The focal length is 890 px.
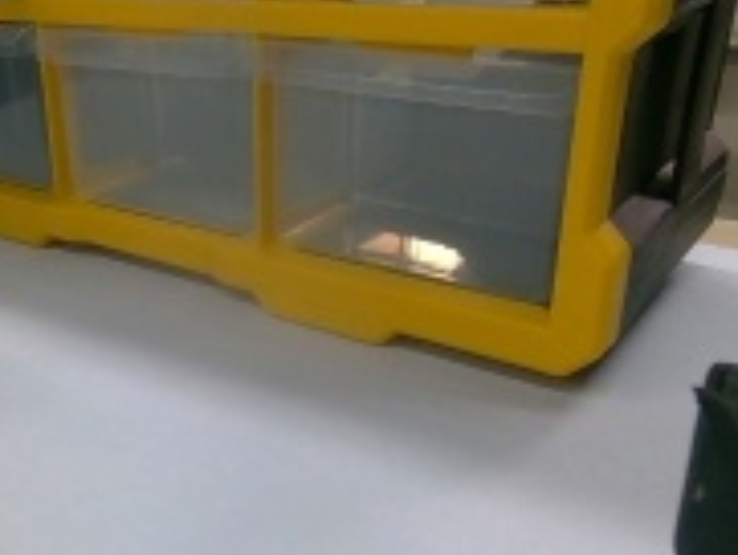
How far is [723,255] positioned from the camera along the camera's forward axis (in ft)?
1.389

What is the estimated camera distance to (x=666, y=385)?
12.43 inches

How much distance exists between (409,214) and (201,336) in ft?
0.294

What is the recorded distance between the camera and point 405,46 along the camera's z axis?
30.1 cm

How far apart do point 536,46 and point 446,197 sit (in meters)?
0.062

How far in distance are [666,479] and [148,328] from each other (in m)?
0.188

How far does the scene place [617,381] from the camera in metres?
0.318

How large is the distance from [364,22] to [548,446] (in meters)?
0.147

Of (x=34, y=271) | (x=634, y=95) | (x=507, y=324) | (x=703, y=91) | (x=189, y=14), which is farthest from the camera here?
(x=34, y=271)

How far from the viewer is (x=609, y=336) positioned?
11.81 inches

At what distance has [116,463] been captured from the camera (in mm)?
256

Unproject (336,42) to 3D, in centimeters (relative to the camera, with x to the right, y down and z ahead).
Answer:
(-1.3, -7.9, 31.1)

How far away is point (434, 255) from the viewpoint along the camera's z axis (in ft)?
1.079

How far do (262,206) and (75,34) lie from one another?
0.368 feet

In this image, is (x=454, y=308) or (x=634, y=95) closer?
(x=634, y=95)

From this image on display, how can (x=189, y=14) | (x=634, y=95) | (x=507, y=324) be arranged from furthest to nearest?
(x=189, y=14) → (x=507, y=324) → (x=634, y=95)

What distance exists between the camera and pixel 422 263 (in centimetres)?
33.2

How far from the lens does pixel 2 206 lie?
421 mm

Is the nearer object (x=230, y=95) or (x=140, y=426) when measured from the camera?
(x=140, y=426)

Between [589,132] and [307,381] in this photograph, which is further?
[307,381]

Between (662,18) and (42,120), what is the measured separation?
27.2cm

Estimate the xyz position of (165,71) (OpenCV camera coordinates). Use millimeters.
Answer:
(-80, -81, 344)

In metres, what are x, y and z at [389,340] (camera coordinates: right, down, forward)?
(0.006, 0.024, 0.338)
